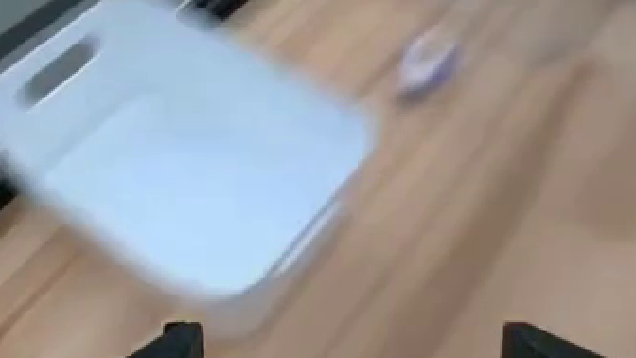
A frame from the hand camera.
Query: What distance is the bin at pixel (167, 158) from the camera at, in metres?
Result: Approximately 0.41 metres.
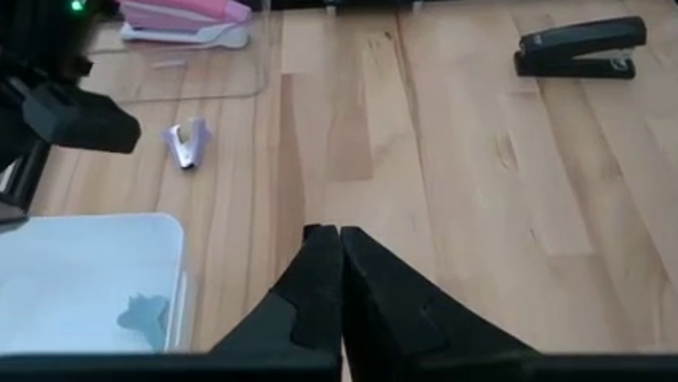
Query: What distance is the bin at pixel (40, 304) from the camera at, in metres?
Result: Approximately 0.43 metres.
